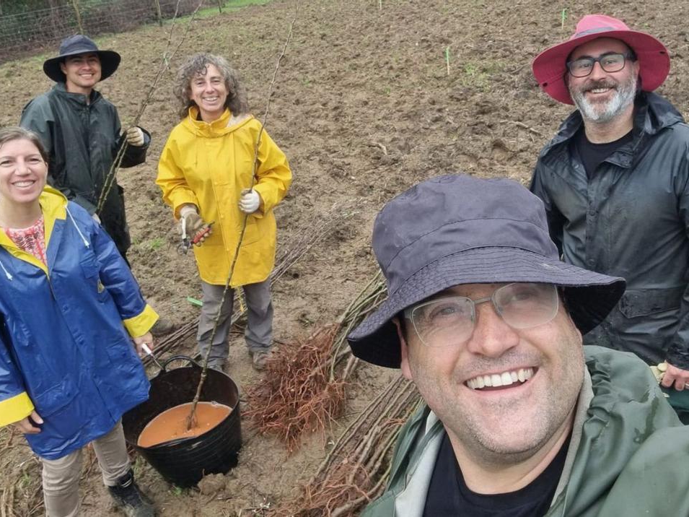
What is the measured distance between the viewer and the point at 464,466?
4.40 ft

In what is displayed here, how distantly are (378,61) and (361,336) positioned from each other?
9203 millimetres

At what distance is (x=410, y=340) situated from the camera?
4.38 ft

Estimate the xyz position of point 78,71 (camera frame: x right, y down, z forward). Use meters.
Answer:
(-1.75, -1.24, 3.69)

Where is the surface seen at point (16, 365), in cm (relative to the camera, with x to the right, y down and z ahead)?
(-143, 47, 246)

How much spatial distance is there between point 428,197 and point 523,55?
8125 mm

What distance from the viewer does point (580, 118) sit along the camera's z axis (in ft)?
7.70

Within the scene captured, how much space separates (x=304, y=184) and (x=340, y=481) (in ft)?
14.0

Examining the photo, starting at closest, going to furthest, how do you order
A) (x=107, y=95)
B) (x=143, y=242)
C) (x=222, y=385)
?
(x=222, y=385) < (x=143, y=242) < (x=107, y=95)

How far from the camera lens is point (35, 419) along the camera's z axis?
8.14 feet

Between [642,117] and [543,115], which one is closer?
[642,117]

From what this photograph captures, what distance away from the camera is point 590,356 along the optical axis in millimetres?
1428

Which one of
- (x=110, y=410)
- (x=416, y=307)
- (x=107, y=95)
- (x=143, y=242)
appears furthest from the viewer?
(x=107, y=95)

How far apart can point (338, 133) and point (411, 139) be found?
117 cm

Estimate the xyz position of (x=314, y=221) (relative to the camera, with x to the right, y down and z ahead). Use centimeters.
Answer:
(-32, -40, 581)

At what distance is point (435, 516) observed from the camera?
53.8 inches

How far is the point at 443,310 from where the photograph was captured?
1239mm

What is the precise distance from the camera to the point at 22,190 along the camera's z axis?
2.44 metres

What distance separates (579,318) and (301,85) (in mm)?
8747

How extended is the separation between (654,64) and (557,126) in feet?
14.5

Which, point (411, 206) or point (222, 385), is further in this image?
point (222, 385)

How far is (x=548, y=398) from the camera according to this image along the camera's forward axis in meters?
1.17

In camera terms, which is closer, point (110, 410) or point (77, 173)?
point (110, 410)
